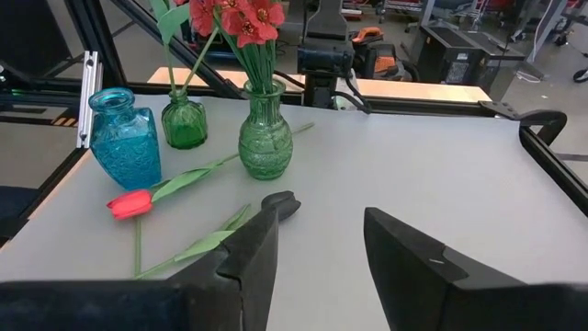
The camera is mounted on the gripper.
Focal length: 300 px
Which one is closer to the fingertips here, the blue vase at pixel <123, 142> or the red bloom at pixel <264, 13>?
The red bloom.
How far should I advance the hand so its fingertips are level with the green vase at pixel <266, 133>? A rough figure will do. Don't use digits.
Twenty-eight centimetres.
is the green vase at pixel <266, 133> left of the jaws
Yes.
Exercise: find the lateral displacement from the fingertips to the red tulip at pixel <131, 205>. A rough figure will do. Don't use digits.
Twenty centimetres to the left.
